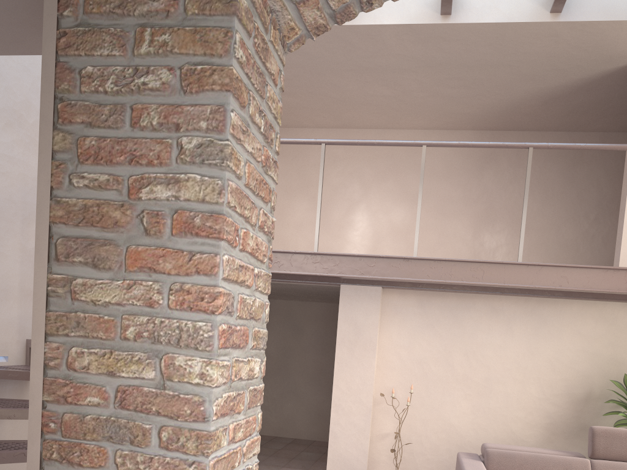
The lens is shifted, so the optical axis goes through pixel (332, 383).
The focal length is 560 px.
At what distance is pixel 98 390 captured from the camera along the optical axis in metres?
1.27

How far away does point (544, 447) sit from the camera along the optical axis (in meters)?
5.35

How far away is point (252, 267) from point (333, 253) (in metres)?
3.52

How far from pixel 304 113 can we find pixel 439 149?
1776 millimetres

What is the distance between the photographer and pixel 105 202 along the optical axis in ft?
4.06

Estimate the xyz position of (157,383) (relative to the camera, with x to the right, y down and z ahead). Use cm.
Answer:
(-39, 0, 125)

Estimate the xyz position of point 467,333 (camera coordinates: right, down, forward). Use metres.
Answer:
(1.32, -0.48, 5.40)

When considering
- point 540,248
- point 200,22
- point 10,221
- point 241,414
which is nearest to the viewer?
point 200,22

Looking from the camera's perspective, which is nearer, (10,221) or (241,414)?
(241,414)

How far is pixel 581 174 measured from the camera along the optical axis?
6.83 m

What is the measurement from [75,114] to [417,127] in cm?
660

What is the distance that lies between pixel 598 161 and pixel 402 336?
144 inches

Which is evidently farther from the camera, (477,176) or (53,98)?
(477,176)

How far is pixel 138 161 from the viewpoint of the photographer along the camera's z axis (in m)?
1.22

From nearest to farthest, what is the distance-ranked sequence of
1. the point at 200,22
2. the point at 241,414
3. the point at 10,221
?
1. the point at 200,22
2. the point at 241,414
3. the point at 10,221

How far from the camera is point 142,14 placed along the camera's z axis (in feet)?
3.95

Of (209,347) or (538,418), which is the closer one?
(209,347)

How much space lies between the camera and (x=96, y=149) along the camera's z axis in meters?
1.24

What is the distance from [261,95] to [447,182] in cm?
624

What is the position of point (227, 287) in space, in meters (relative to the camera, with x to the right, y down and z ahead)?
(-0.24, -0.22, 1.26)

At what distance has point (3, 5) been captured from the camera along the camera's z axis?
1.40 m

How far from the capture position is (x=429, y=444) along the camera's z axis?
553 centimetres

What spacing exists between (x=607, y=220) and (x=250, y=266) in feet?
22.0
